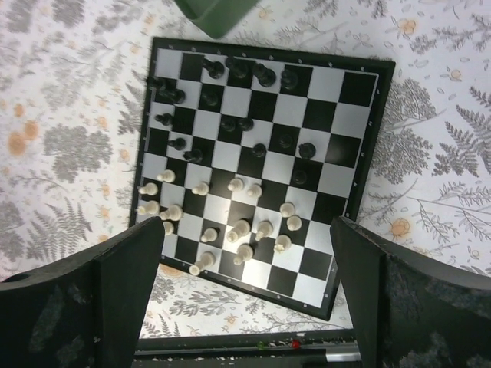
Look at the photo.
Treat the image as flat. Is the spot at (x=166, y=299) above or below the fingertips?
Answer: Below
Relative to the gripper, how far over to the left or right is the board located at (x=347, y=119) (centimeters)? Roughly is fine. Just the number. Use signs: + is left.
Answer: -10
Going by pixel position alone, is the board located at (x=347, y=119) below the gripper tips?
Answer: No
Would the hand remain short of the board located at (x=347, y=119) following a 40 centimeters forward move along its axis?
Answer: No
